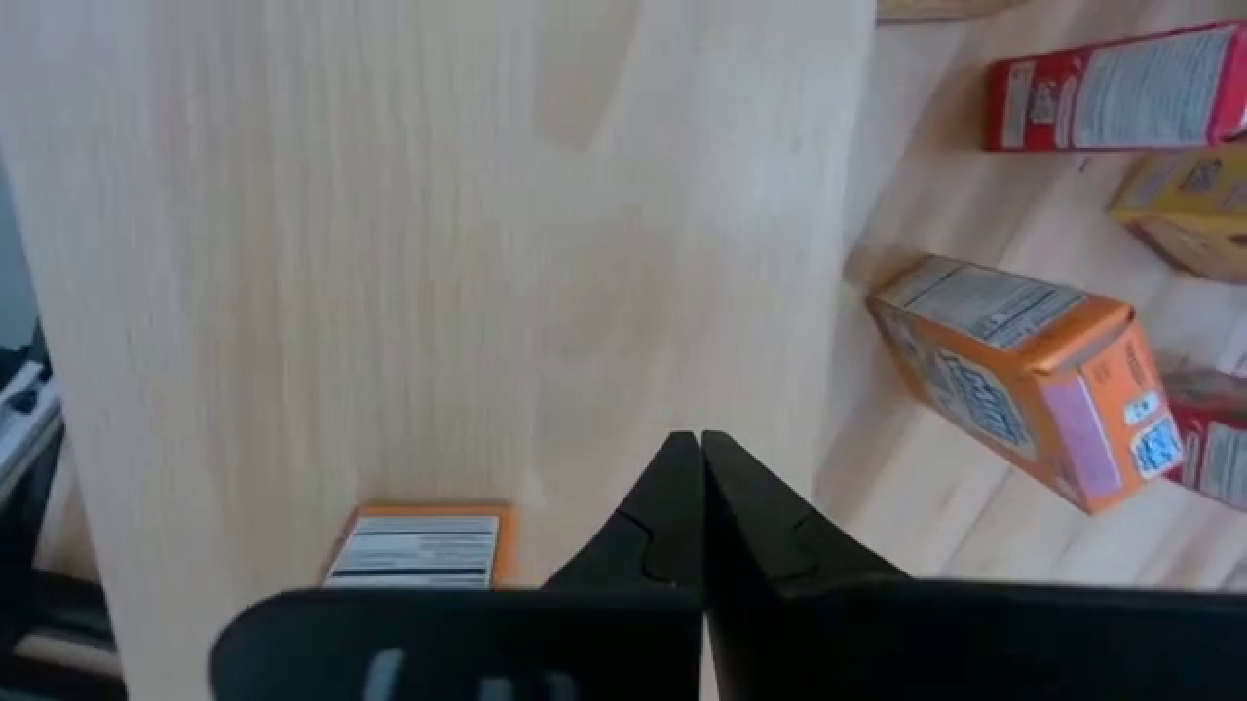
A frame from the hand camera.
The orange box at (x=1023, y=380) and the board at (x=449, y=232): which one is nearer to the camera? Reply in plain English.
In the depth comparison of the orange box at (x=1023, y=380) and the board at (x=449, y=232), the closer one is the board.
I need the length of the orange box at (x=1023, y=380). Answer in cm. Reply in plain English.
Physically, the orange box at (x=1023, y=380) is about 13.6 centimetres in length.
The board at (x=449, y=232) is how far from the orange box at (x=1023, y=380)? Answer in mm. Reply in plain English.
The distance separating the orange box at (x=1023, y=380) and the board at (x=449, y=232) is roughly 199 millimetres.
